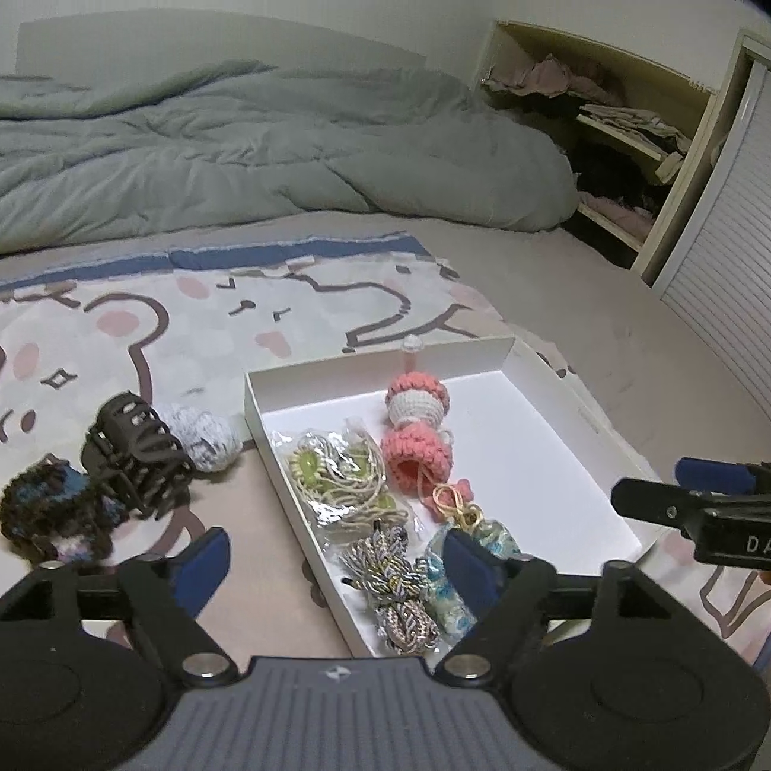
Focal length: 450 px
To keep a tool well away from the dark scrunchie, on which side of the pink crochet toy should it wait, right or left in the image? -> right
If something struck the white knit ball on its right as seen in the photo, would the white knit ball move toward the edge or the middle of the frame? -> the edge
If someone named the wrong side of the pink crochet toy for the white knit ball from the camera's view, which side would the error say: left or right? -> right
